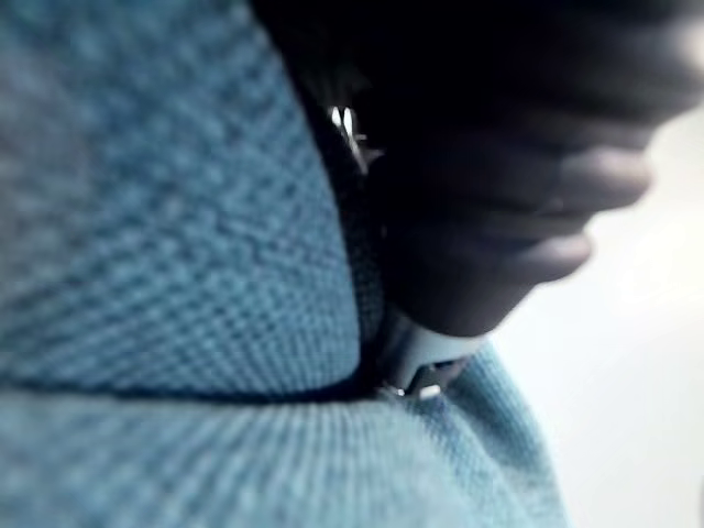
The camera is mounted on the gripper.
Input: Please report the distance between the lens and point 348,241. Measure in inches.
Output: 3 in.
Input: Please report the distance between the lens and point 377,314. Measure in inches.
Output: 3 in.
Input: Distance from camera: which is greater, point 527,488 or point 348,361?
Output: Point 527,488.
